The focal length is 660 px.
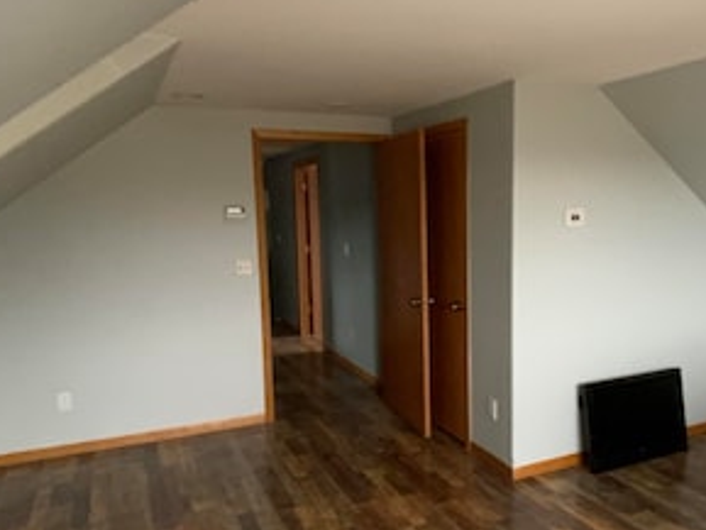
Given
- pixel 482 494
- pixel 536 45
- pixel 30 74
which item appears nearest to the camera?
pixel 30 74

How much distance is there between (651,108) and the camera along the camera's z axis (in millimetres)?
3265

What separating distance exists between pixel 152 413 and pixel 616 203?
3.07 m

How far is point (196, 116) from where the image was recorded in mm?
4236

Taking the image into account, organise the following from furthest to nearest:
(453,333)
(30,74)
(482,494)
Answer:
(453,333) → (482,494) → (30,74)

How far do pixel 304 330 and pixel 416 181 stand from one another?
3710mm

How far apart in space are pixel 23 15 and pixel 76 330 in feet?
9.67

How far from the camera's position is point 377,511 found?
3.16 meters

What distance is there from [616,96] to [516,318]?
1.30m

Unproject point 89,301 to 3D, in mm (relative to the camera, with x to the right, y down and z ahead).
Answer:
(-1510, 220, 4131)

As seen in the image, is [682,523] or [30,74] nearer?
[30,74]

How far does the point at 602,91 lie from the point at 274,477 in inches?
107

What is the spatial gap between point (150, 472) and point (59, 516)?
1.76 feet

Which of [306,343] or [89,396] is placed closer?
[89,396]

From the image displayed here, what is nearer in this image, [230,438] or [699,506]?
[699,506]

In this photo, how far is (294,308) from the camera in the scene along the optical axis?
7800mm

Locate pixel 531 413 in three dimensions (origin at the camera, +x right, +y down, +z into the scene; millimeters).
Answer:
(965, 790, 3389)

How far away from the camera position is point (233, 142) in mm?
4304

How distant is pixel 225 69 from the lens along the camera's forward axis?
3.09m

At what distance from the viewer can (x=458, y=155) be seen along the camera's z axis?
374cm

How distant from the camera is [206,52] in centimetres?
276

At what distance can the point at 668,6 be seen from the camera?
2025 mm

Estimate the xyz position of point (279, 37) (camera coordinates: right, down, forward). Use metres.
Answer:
(-0.24, -0.83, 2.49)
